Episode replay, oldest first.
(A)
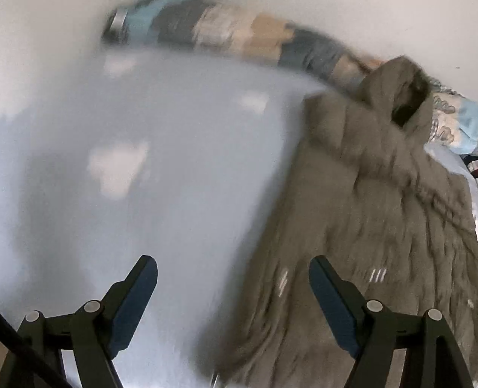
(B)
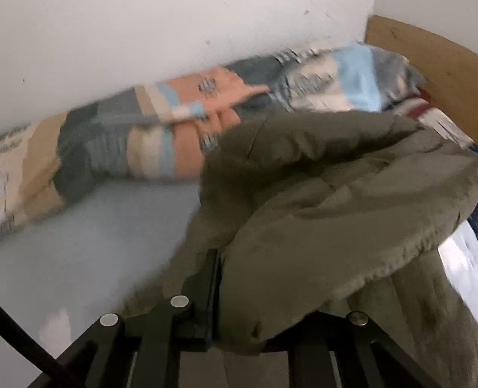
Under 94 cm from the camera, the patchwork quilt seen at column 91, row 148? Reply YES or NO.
YES.
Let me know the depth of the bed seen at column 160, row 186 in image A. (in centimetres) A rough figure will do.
27 cm.
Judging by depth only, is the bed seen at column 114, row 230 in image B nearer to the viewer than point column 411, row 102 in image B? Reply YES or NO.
YES.
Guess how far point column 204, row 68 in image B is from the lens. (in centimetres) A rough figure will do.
80 cm.
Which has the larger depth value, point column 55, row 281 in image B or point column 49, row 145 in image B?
Point column 49, row 145 in image B.
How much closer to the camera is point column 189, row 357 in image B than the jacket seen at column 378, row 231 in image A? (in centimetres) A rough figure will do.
4 cm.
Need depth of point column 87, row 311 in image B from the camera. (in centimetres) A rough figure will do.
26 cm.
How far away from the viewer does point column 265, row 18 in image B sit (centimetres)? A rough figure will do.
72 cm.
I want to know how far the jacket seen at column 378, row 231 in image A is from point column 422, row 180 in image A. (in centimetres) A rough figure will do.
14 cm.
